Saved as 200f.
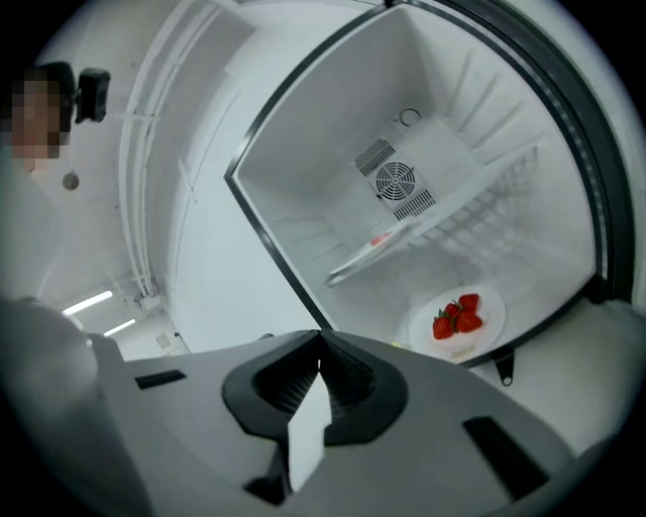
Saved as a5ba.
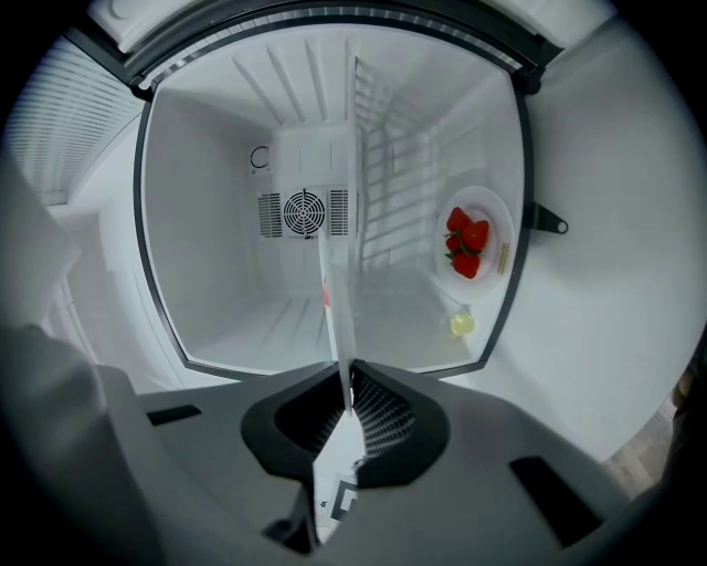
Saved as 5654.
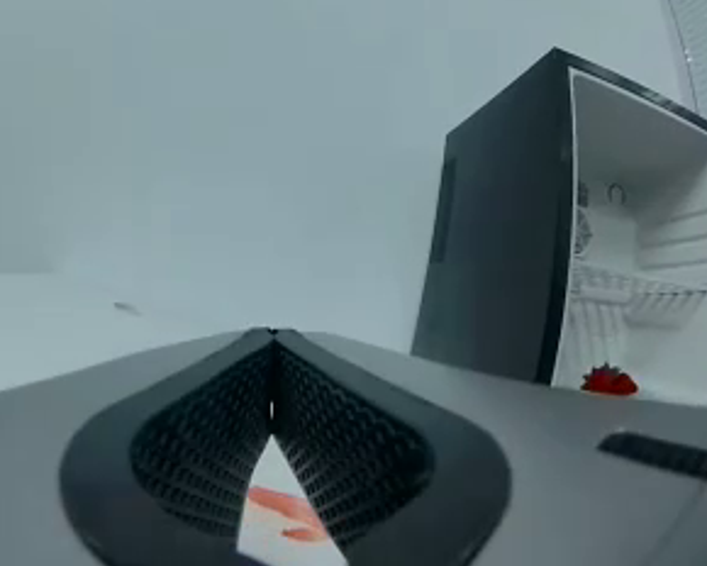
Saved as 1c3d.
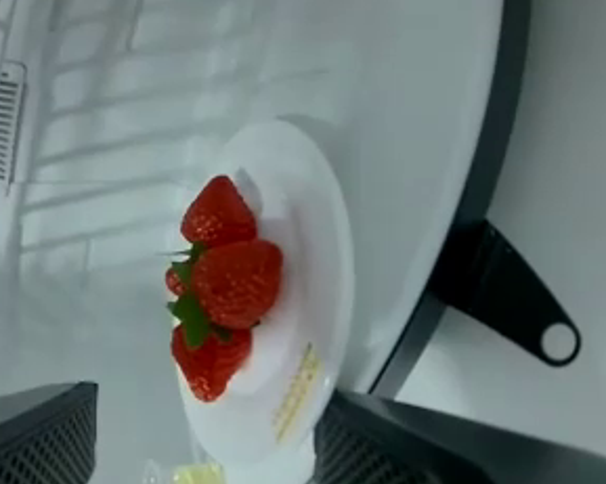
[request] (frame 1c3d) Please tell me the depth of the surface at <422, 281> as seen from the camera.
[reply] 9.6 cm.
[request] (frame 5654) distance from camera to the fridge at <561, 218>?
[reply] 40.3 cm.
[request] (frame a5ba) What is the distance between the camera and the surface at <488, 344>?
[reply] 17.9 cm.
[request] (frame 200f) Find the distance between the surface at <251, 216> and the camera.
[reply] 21.7 cm.
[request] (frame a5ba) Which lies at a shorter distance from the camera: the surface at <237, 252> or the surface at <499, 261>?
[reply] The surface at <499, 261>.
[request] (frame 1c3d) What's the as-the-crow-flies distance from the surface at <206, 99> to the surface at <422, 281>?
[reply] 21.3 cm.
